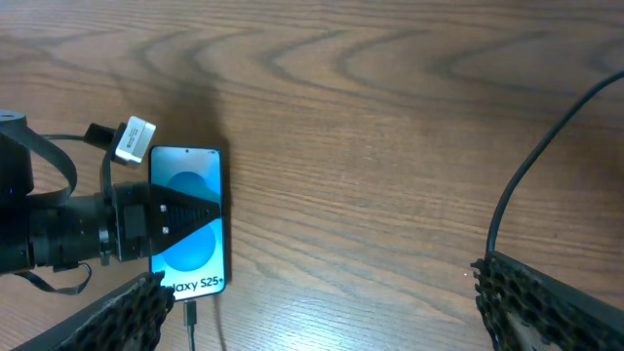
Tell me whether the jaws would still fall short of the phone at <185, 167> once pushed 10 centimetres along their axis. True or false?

true

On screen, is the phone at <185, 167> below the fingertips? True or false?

false

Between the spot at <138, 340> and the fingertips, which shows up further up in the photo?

the fingertips

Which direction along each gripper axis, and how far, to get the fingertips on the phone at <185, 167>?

13.2 centimetres to the left, 6.2 centimetres down, 23.5 centimetres forward

